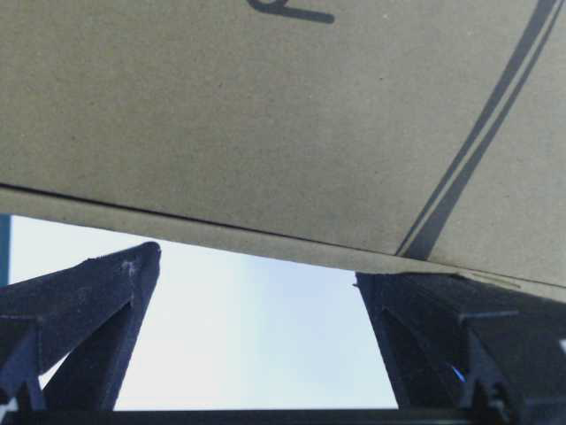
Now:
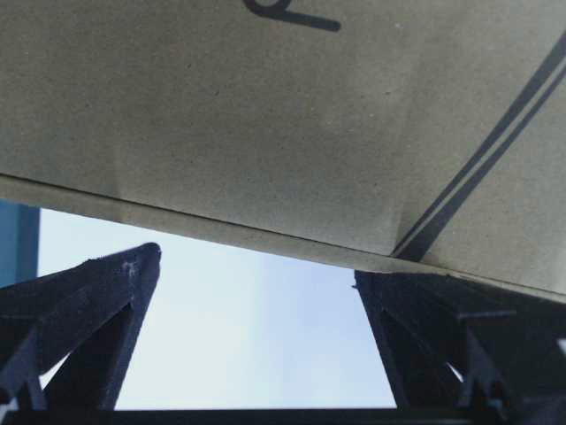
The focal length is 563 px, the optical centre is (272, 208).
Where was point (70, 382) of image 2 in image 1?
on the gripper
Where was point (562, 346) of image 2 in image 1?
on the gripper
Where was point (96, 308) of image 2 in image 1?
on the gripper
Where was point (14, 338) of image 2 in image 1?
on the gripper
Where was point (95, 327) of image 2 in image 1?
on the gripper
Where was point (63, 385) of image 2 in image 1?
on the gripper
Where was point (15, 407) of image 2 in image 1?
on the gripper
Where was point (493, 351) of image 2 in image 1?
on the gripper
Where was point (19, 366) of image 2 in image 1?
on the gripper
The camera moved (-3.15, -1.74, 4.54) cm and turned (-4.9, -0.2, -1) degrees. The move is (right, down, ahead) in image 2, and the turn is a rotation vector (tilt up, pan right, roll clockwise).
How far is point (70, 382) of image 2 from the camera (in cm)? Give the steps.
In image 1: it moves with the camera, so can't triangulate
Estimated depth ≈ 12.7 cm
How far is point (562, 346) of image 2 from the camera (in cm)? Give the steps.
In image 1: it moves with the camera, so can't triangulate
Estimated depth ≈ 8.8 cm
